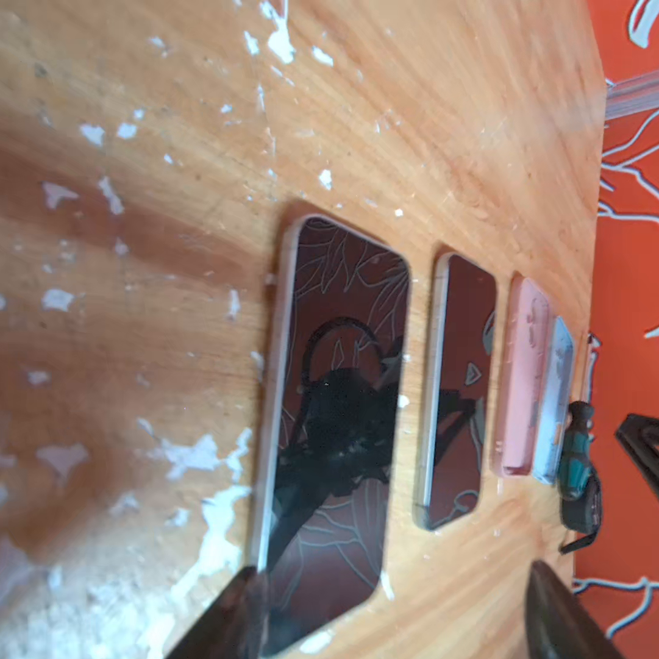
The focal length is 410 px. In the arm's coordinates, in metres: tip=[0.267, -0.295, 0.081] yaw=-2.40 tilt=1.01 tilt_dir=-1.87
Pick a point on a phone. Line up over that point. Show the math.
Phone: pixel (449, 438)
Where the gripper would land: (220, 519)
Gap right in the picture ≈ 0.138 m
Gap up in the picture ≈ 0.001 m
Picture right, in the arm's axes = (cos(yaw), sin(yaw)) = (cos(-2.40), sin(-2.40)) = (-0.737, -0.675)
Picture up, in the arm's axes = (-sin(yaw), cos(yaw)) = (0.675, -0.737)
Move = gap right × picture right + gap up × picture up = 0.138 × (-0.737, -0.675) + 0.001 × (0.675, -0.737) = (-0.101, -0.094) m
Target = tip + move = (0.267, -0.295) + (-0.101, -0.094) = (0.166, -0.389) m
Distance to move = √((-0.101)² + (-0.094)²) = 0.138 m
Already lined up (within 0.02 m)? 0.138 ≥ 0.02, so no
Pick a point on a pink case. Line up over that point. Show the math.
Pink case: pixel (531, 321)
Where the gripper would land: (220, 519)
Gap right in the picture ≈ 0.291 m
Gap up in the picture ≈ 0.070 m
Picture right, in the arm's axes = (cos(yaw), sin(yaw)) = (cos(-2.40), sin(-2.40)) = (-0.737, -0.675)
Picture up, in the arm's axes = (-sin(yaw), cos(yaw)) = (0.675, -0.737)
Move = gap right × picture right + gap up × picture up = 0.291 × (-0.737, -0.675) + 0.070 × (0.675, -0.737) = (-0.167, -0.248) m
Target = tip + move = (0.267, -0.295) + (-0.167, -0.248) = (0.100, -0.543) m
Distance to move = √((-0.167)² + (-0.248)²) = 0.299 m
Already lined up (within 0.02 m)? 0.299 ≥ 0.02, so no
